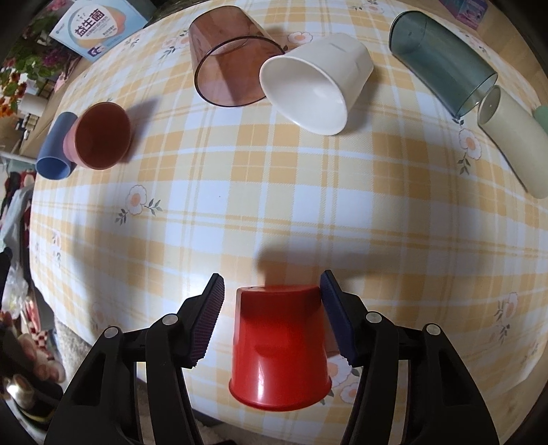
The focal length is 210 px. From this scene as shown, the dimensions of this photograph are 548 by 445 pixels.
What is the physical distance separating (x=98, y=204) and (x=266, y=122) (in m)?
0.215

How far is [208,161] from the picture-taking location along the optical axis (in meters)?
0.161

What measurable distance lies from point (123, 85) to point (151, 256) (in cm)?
26.5

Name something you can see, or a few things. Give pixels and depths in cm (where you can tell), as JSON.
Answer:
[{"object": "cream cup", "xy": [514, 136]}, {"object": "brown clear cup", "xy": [227, 55]}, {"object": "dark green clear cup", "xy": [441, 58]}, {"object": "white cup", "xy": [316, 84], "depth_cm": 13.5}, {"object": "red cup", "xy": [279, 346], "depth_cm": 9.1}]

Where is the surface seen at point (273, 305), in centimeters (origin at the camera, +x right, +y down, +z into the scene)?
(0.2, 3.8, 9.8)

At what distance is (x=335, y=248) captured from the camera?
0.138m

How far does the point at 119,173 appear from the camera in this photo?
185mm

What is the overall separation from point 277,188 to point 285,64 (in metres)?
0.086

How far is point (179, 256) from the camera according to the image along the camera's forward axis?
0.162 meters

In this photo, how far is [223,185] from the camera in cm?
15.7

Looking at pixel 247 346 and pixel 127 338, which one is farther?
pixel 247 346

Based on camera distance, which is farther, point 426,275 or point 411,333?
point 426,275

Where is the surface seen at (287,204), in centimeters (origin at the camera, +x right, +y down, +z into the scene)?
(1.2, -1.6, 14.6)

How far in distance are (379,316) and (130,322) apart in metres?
0.228

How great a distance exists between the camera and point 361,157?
0.137m

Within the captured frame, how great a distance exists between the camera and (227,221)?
0.507 ft

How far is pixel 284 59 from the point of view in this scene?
9.4 centimetres

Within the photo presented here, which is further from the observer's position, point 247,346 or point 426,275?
point 426,275
